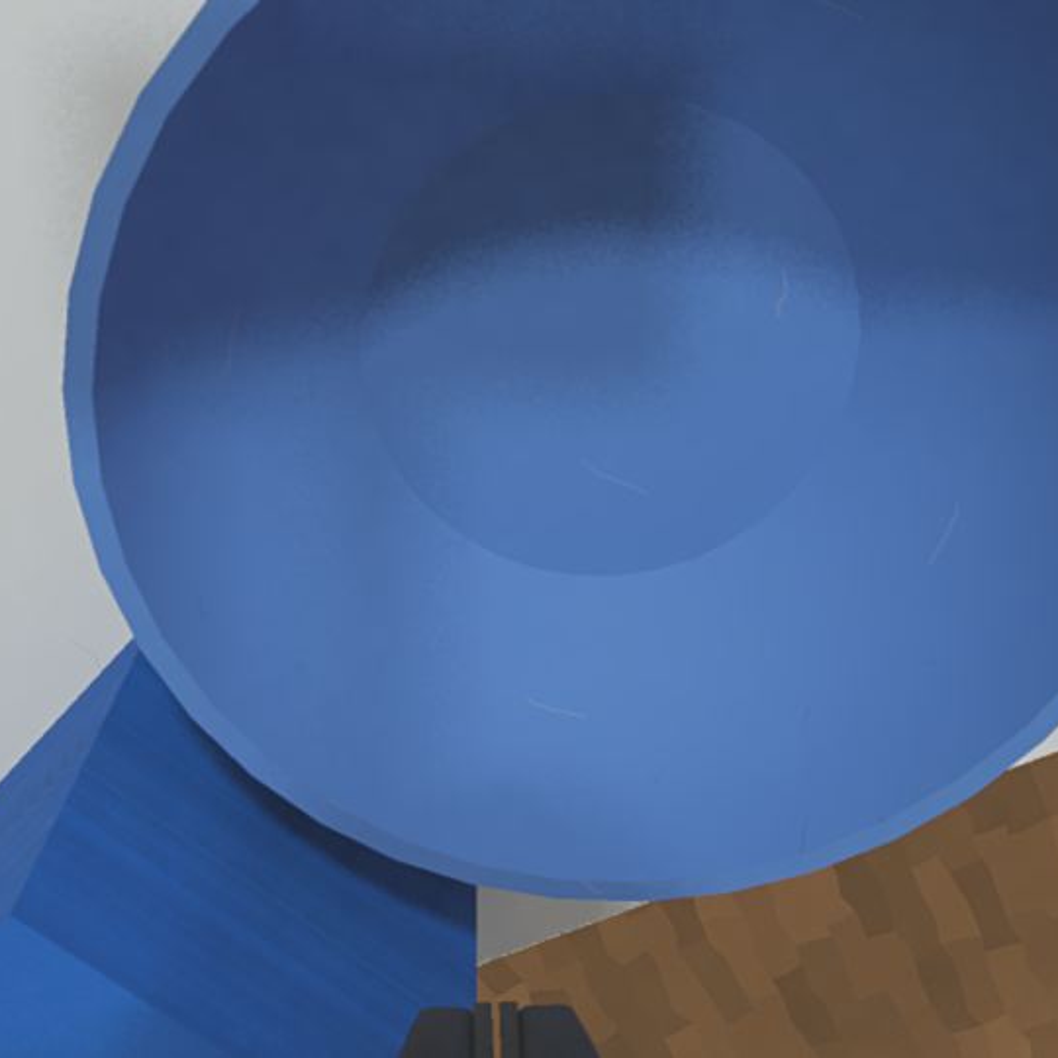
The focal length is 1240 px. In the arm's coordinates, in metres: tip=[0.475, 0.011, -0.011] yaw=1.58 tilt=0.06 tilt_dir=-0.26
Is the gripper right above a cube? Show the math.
Cube: pixel (153, 912)
Where the gripper would land: (489, 669)
Offset right in the image ≈ -0.037 m
Offset up in the image ≈ -0.007 m
Image right, in the arm's axes = (cos(yaw), sin(yaw)) = (cos(1.58), sin(1.58)) = (-0.009, 1.000)
Image up, in the arm's axes = (-sin(yaw), cos(yaw)) = (-1.000, -0.009)
Move = offset right · image right + offset up · image up = -0.037 · (-0.009, 1.000) + (-0.007) · (-1.000, -0.009) = (0.007, -0.037) m
Goal = tip + move = (0.475, 0.011) + (0.007, -0.037) = (0.482, -0.026) m
Distance to move = √(0.007² + (-0.037)²) = 0.038 m
Lined up (within 0.02 m)? 0.038 ≥ 0.02, so no
